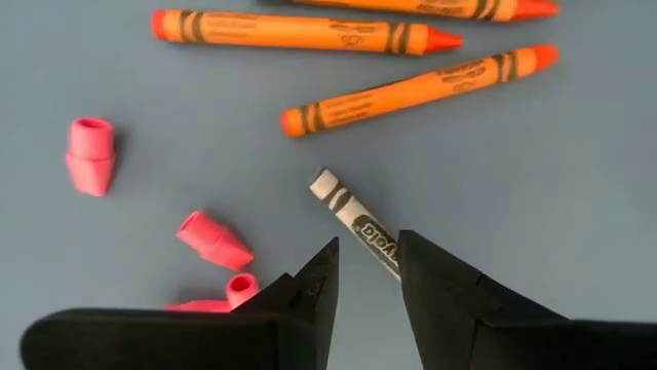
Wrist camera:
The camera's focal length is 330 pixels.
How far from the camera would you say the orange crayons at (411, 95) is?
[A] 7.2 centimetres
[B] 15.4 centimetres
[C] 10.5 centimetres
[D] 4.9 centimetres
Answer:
[C]
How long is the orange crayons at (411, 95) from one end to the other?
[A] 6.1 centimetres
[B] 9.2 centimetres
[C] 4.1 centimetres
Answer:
[B]
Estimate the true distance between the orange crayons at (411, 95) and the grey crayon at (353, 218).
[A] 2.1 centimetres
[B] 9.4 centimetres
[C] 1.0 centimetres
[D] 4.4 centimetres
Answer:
[D]
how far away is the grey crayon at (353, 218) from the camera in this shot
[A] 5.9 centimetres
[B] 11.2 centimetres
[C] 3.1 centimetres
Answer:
[B]
